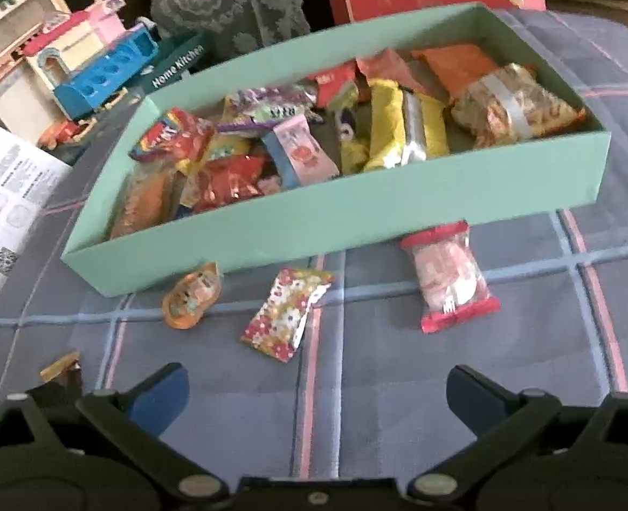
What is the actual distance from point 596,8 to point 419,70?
46.1 cm

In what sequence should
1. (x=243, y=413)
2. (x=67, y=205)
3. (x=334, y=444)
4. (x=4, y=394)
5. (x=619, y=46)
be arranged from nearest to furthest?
1. (x=334, y=444)
2. (x=243, y=413)
3. (x=4, y=394)
4. (x=619, y=46)
5. (x=67, y=205)

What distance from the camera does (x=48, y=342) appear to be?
11.63 inches

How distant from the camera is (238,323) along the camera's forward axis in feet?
0.810

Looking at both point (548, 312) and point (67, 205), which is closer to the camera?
point (548, 312)

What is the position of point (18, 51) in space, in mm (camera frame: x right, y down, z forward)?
(-679, -477, 642)

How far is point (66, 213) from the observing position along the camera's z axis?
428 mm

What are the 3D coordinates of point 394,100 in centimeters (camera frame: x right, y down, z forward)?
(5.6, -10.9, 26.2)

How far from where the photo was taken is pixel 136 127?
384 mm

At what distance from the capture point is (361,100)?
34.5 centimetres

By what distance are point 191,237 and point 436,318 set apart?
15.6cm

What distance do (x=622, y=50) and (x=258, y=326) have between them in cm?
48.7

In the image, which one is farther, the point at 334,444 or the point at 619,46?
the point at 619,46

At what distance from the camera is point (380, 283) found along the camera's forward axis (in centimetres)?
23.3

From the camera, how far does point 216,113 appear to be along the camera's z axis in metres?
0.428

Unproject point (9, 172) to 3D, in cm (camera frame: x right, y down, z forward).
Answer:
(-51.9, -14.7, 52.9)

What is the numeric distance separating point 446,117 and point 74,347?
0.353 m

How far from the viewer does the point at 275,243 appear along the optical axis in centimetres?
25.1

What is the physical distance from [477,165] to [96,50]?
0.991 m

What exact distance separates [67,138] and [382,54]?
0.709 meters

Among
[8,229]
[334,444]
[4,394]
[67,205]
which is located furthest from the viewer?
[8,229]

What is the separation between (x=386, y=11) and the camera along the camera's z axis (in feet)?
1.759
